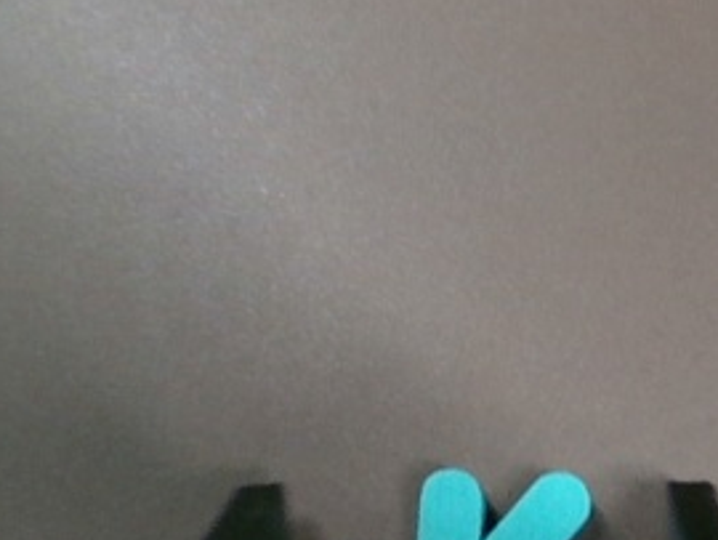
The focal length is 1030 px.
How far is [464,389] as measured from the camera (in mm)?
171

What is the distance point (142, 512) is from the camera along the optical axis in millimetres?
174

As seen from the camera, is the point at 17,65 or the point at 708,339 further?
the point at 17,65

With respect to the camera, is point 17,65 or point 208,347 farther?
point 17,65

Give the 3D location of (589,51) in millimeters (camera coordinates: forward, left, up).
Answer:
(186, -43, 41)

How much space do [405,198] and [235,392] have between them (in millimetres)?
43

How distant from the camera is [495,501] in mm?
165

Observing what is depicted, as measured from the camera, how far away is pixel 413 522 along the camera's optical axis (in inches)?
6.53

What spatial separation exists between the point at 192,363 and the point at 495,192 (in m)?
0.06

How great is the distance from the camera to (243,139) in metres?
0.19

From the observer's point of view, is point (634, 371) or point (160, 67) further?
point (160, 67)

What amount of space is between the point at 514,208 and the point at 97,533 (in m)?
0.08

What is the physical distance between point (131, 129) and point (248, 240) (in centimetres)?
3.3

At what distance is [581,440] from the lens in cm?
16.5

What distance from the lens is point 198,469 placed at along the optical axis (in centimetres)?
17.5

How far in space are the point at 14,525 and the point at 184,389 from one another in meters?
0.03

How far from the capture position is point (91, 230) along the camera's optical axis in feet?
0.63

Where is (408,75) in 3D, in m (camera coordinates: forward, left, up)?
(0.191, -0.009, 0.036)

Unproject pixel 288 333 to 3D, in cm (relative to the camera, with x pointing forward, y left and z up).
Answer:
(17.9, 1.1, -1.0)

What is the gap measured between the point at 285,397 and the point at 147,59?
0.07 metres

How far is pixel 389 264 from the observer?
180 millimetres
